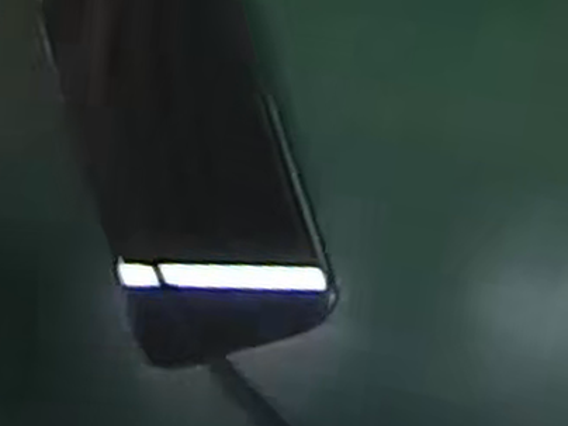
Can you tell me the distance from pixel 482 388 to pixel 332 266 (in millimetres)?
73

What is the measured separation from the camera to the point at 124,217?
428 mm

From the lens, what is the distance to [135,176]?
42.5cm

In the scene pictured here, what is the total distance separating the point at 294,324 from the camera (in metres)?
0.44

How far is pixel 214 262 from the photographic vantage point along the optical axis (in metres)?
0.43

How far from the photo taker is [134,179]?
1.395 ft

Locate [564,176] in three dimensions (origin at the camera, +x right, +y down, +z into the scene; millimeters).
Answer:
(106, -14, 434)

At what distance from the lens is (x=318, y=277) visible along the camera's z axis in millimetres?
435

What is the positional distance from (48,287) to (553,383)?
0.20m

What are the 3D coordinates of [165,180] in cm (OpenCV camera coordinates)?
(-4.5, -1.2, 42.6)

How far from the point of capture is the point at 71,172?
0.43 meters

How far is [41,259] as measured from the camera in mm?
437

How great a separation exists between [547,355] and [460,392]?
36 mm

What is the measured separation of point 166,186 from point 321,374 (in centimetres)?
9.4

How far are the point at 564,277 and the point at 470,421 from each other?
65mm

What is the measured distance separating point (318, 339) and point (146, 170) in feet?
0.31

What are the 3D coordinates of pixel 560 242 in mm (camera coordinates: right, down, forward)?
(104, 11, 434)

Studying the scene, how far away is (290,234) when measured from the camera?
43.3 cm
